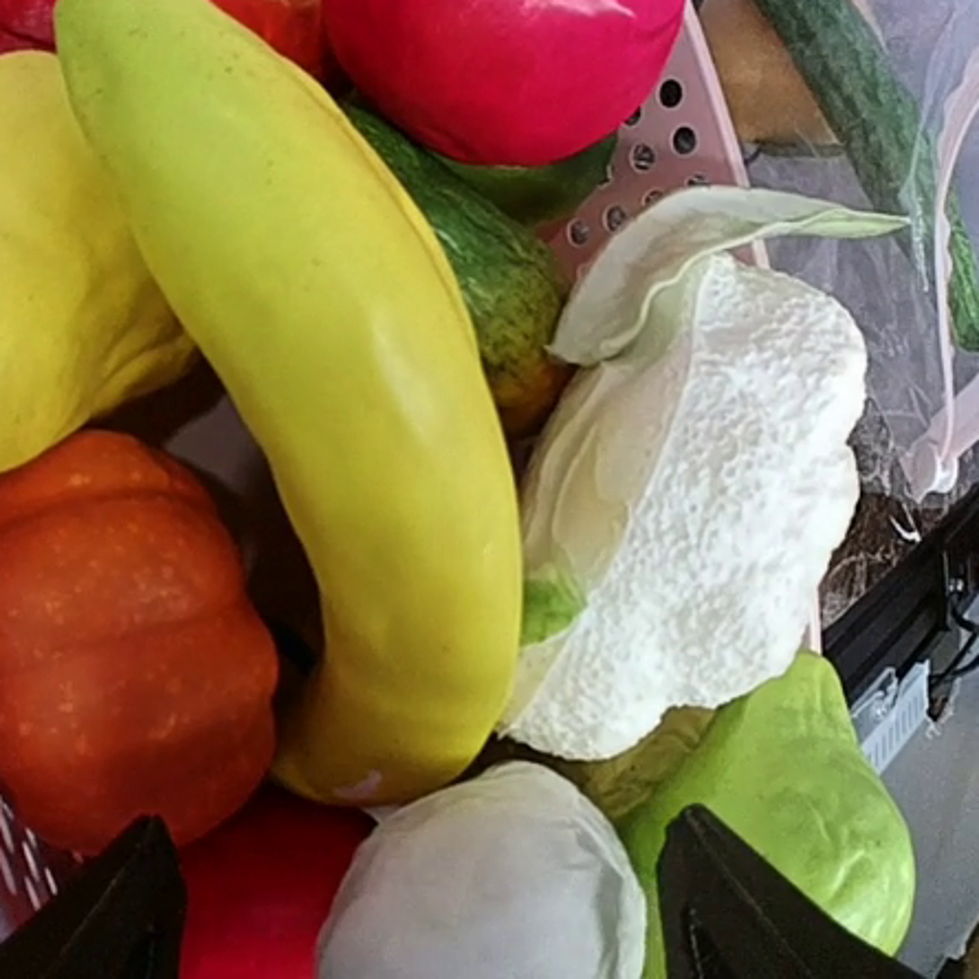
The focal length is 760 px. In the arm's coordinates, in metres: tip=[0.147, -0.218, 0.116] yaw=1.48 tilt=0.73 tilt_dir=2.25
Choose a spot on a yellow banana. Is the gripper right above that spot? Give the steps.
Yellow banana: pixel (315, 364)
Spot straight below the gripper: (423, 854)
Gap right in the image ≈ -0.017 m
Gap up in the image ≈ 0.064 m
Image right, in the arm's axes = (cos(yaw), sin(yaw)) = (cos(1.48), sin(1.48)) = (0.091, 0.996)
Image up, in the arm's axes = (-sin(yaw), cos(yaw)) = (-0.996, 0.091)
Move = gap right × image right + gap up × image up = -0.017 × (0.091, 0.996) + 0.064 × (-0.996, 0.091) = (-0.065, -0.011) m
Target = tip + move = (0.147, -0.218) + (-0.065, -0.011) = (0.082, -0.229) m
Distance to move = √((-0.065)² + (-0.011)²) = 0.066 m
Lined up (within 0.02 m)? 0.066 ≥ 0.02, so no
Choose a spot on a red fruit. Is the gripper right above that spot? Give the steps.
Red fruit: pixel (504, 20)
Spot straight below the gripper: (423, 854)
Gap right in the image ≈ 0.019 m
Gap up in the image ≈ 0.128 m
Image right, in the arm's axes = (cos(yaw), sin(yaw)) = (cos(1.48), sin(1.48)) = (0.091, 0.996)
Image up, in the arm's axes = (-sin(yaw), cos(yaw)) = (-0.996, 0.091)
Move = gap right × image right + gap up × image up = 0.019 × (0.091, 0.996) + 0.128 × (-0.996, 0.091) = (-0.126, 0.031) m
Target = tip + move = (0.147, -0.218) + (-0.126, 0.031) = (0.021, -0.187) m
Distance to move = √((-0.126)² + 0.031²) = 0.130 m
Lined up (within 0.02 m)? 0.130 ≥ 0.02, so no
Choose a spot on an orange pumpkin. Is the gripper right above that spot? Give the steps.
Orange pumpkin: pixel (106, 628)
Spot straight below the gripper: (423, 854)
Gap right in the image ≈ -0.035 m
Gap up in the image ≈ 0.030 m
Image right, in the arm's axes = (cos(yaw), sin(yaw)) = (cos(1.48), sin(1.48)) = (0.091, 0.996)
Image up, in the arm's axes = (-sin(yaw), cos(yaw)) = (-0.996, 0.091)
Move = gap right × image right + gap up × image up = -0.035 × (0.091, 0.996) + 0.030 × (-0.996, 0.091) = (-0.033, -0.032) m
Target = tip + move = (0.147, -0.218) + (-0.033, -0.032) = (0.114, -0.250) m
Distance to move = √((-0.033)² + (-0.032)²) = 0.046 m
Lined up (within 0.02 m)? 0.046 ≥ 0.02, so no
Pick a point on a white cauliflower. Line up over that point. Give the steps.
White cauliflower: pixel (713, 496)
Spot straight below the gripper: (423, 854)
Gap right in the image ≈ 0.051 m
Gap up in the image ≈ 0.048 m
Image right, in the arm's axes = (cos(yaw), sin(yaw)) = (cos(1.48), sin(1.48)) = (0.091, 0.996)
Image up, in the arm's axes = (-sin(yaw), cos(yaw)) = (-0.996, 0.091)
Move = gap right × image right + gap up × image up = 0.051 × (0.091, 0.996) + 0.048 × (-0.996, 0.091) = (-0.043, 0.055) m
Target = tip + move = (0.147, -0.218) + (-0.043, 0.055) = (0.104, -0.163) m
Distance to move = √((-0.043)² + 0.055²) = 0.070 m
Lined up before moving (within 0.02 m)? 0.070 ≥ 0.02, so no
